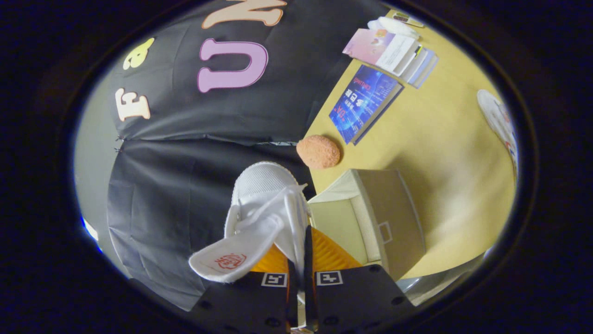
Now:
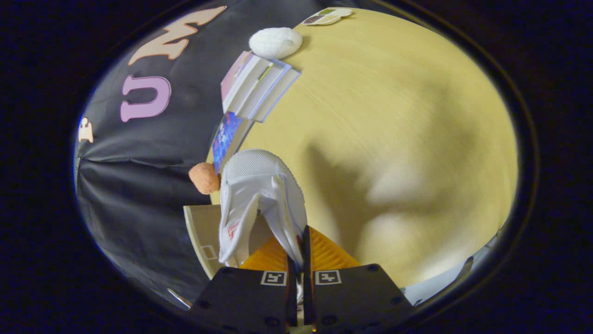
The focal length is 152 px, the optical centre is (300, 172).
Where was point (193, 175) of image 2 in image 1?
[305, 147]
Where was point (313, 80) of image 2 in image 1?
[451, 66]
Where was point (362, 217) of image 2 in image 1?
out of view
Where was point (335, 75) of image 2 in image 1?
out of view
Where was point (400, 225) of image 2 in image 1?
out of view
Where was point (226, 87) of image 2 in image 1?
[366, 55]
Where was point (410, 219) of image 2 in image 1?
out of view
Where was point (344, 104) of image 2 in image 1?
out of view
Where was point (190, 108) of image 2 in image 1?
[292, 78]
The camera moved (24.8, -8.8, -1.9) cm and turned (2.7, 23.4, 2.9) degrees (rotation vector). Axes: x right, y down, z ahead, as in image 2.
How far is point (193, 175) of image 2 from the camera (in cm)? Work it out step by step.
Match in image 1: (305, 147)
Lens distortion: too large to triangulate
Depth ≈ 52.4 cm
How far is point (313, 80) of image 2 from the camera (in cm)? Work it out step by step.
Match in image 1: (451, 66)
Lens distortion: too large to triangulate
Depth ≈ 24.4 cm
